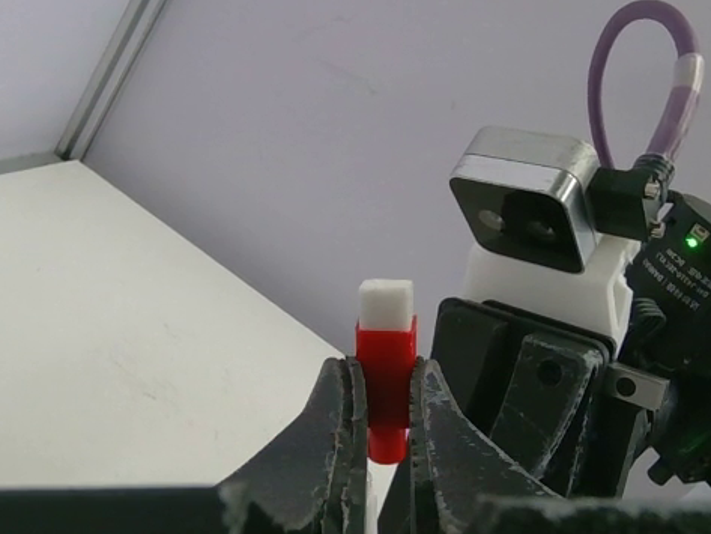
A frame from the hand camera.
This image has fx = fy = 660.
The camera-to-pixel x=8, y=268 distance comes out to 60.2 cm.
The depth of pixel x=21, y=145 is 80.1 cm.
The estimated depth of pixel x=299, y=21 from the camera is 80.3 cm.
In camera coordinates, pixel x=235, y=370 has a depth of 67.2 cm.
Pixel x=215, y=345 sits 68.8 cm from the camera.
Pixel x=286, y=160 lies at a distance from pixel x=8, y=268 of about 36.0 cm.
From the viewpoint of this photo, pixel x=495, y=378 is 20.5 cm away.
